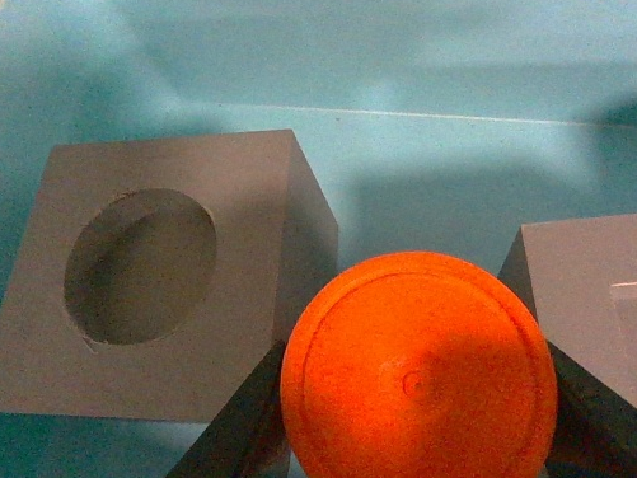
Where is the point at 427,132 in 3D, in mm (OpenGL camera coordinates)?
(56, 55, -257)

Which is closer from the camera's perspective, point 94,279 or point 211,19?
point 94,279

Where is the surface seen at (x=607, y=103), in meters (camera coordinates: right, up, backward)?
(0.134, 0.063, -0.227)

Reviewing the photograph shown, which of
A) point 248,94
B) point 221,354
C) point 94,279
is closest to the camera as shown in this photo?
point 221,354

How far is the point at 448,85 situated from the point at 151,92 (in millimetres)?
154

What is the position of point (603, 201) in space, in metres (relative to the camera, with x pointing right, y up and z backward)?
(0.132, 0.017, -0.227)

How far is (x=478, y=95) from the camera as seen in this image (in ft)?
0.789

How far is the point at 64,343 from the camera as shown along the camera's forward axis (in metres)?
0.157

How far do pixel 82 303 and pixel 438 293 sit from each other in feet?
0.408

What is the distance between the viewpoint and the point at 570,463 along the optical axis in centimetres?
8.0

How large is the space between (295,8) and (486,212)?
0.413 feet

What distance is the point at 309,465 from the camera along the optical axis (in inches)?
3.19

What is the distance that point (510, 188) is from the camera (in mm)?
238

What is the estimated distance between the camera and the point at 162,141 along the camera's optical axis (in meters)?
0.181

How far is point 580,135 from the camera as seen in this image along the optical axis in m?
0.240

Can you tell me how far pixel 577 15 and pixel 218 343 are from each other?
0.179 m

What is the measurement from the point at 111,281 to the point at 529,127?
7.97 inches

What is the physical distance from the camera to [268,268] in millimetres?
152

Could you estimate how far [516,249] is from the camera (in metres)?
0.147

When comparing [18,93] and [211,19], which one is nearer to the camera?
[18,93]

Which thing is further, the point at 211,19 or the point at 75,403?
the point at 211,19

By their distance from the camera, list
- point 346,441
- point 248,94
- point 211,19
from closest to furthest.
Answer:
point 346,441, point 211,19, point 248,94

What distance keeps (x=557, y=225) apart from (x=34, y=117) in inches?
7.96
